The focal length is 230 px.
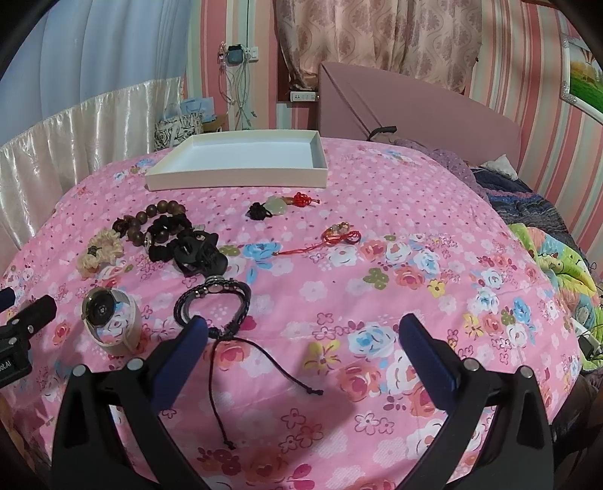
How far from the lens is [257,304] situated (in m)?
0.203

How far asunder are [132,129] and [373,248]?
904mm

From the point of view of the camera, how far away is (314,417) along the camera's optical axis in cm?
13.0

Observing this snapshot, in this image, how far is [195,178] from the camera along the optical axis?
1.149 ft

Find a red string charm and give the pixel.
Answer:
(335, 237)

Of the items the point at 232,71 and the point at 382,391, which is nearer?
the point at 382,391

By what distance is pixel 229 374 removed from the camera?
0.152m

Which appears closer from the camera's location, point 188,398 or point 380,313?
point 188,398

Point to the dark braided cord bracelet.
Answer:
(214, 301)

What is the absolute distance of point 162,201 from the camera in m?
0.305

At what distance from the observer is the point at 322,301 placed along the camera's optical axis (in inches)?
8.24

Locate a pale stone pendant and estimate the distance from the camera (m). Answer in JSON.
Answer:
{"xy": [274, 205], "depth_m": 0.310}

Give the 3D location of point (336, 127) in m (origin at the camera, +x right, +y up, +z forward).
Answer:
(0.192, 0.671, 1.181)

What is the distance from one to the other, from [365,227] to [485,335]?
202 millimetres

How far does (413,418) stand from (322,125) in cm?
131.2

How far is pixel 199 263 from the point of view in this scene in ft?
0.688

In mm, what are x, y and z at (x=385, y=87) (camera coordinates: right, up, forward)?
(490, 940, 1070)

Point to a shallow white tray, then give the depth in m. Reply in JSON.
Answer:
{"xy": [234, 183], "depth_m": 0.361}

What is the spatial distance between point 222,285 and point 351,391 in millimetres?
145

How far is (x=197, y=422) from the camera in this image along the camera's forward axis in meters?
0.118

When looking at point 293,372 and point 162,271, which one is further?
point 162,271
